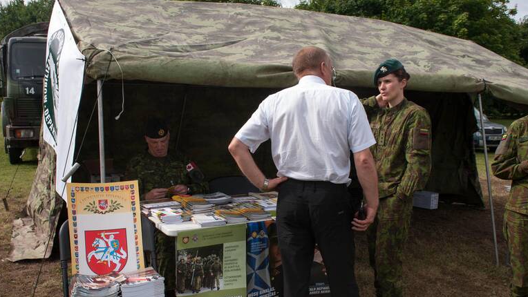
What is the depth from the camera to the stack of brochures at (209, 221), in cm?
331.8
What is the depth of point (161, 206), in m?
3.760
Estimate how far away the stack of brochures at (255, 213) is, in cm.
362.7
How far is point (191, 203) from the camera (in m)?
3.805
